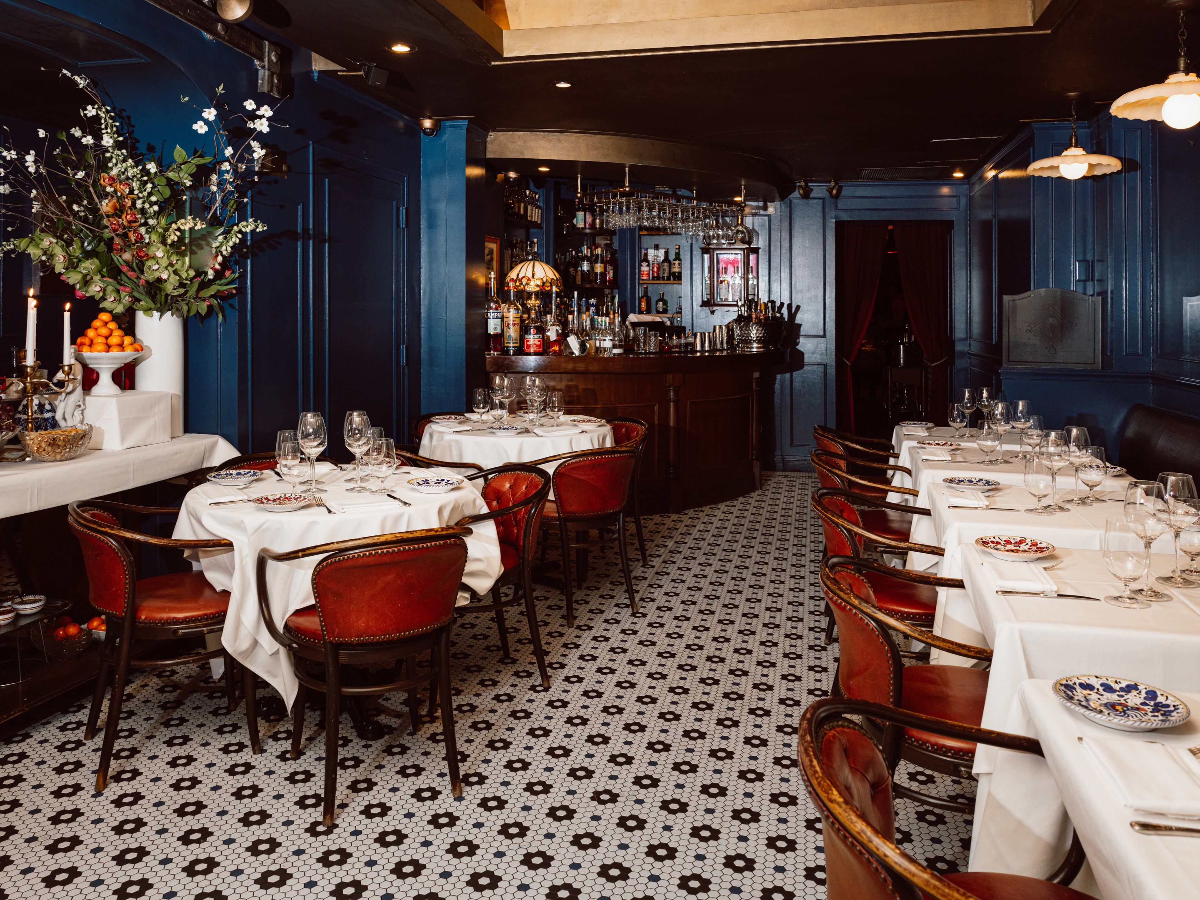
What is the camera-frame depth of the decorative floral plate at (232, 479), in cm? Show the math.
Edge pixels: (206, 476), (264, 476)
True span across the line of sight ≈ 23.5 cm
Span in the image = 264 − 206 = 58 px
Focal length ≈ 910 px
Depth = focal length × true span / span in the image = 910 × 23.5 / 58 = 368.7 cm
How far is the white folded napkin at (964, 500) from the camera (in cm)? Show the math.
Edge pixels: (946, 498), (987, 500)
True span across the line of sight ≈ 15.3 cm
Span in the image = √((987 − 946)² + (500 − 498)²) = 41 px
Depth = focal length × true span / span in the image = 910 × 15.3 / 41 = 339.6 cm
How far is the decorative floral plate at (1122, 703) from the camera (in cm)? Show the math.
Edge pixels: (1052, 685), (1189, 717)
True span across the line of sight ≈ 24.9 cm
Span in the image = √((1189 − 1052)² + (717 − 685)²) = 141 px
Depth = focal length × true span / span in the image = 910 × 24.9 / 141 = 160.7 cm
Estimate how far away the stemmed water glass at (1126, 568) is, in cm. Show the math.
Edge pixels: (1122, 517), (1122, 607)
True span across the line of sight ≈ 21.6 cm
Span in the image = 607 − 517 = 90 px
Depth = focal length × true span / span in the image = 910 × 21.6 / 90 = 218.4 cm
